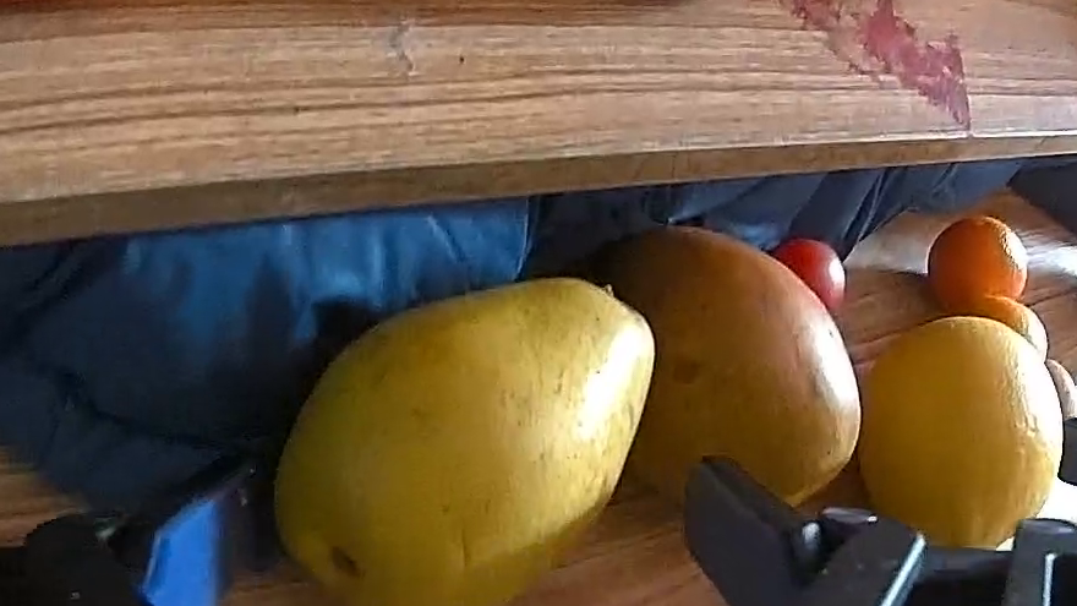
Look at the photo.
Question: Let me know whether the yellow-green pear at pixel x=469, y=445 exceeds 11 cm in width.
Answer: no

Question: Give me a length estimate for the yellow-green pear at pixel x=469, y=445.
Answer: around 6.9 cm

Question: Between the brown pear at pixel x=737, y=370 and the yellow-green pear at pixel x=469, y=445, which is nearer the lens?
Answer: the yellow-green pear

